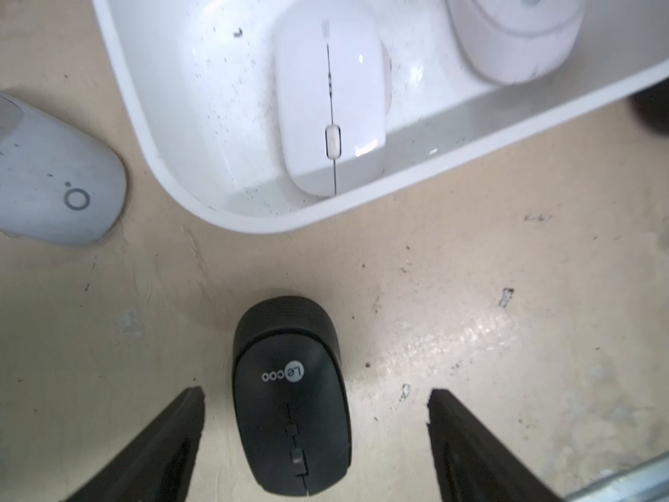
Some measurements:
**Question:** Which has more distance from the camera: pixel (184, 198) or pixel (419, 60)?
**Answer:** pixel (419, 60)

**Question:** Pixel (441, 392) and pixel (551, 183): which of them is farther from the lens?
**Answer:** pixel (551, 183)

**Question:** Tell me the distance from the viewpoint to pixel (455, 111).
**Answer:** ~6.7 inches

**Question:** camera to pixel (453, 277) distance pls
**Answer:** ~6.7 inches

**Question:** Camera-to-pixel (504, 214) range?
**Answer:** ~6.8 inches

